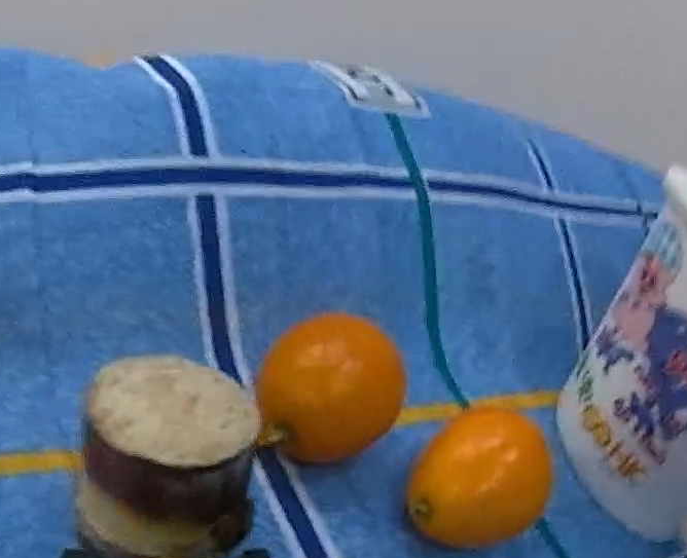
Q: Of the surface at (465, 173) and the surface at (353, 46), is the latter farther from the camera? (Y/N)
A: Y.
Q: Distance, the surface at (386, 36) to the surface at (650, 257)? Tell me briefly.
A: Taking depth into account, the surface at (386, 36) and the surface at (650, 257) are 0.949 metres apart.
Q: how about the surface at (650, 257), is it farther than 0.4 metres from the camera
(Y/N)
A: N.
